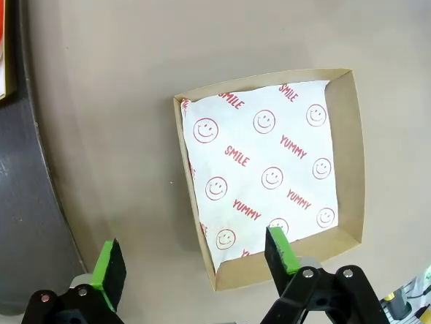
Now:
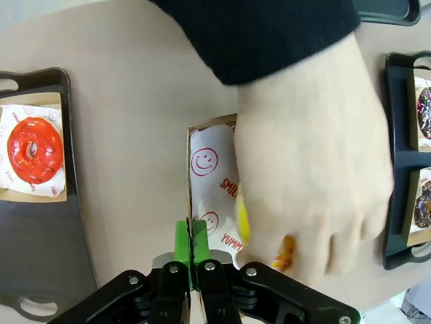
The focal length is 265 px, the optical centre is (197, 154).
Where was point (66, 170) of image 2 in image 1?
[12, 51]
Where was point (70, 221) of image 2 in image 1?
[23, 152]
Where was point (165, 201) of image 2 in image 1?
[197, 76]
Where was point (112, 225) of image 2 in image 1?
[98, 143]
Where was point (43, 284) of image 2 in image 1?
[4, 281]
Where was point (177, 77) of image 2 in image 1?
out of view
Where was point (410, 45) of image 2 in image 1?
out of view
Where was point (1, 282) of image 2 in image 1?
out of view
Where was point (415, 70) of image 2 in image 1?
out of view
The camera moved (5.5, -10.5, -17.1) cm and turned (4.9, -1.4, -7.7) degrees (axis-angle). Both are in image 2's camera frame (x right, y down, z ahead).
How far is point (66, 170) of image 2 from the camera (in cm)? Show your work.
Match in image 1: (12, 51)
Lens distortion: too large to triangulate
Depth ≈ 33.5 cm
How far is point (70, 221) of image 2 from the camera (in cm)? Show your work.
Match in image 1: (23, 152)
Lens distortion: too large to triangulate
Depth ≈ 35.3 cm
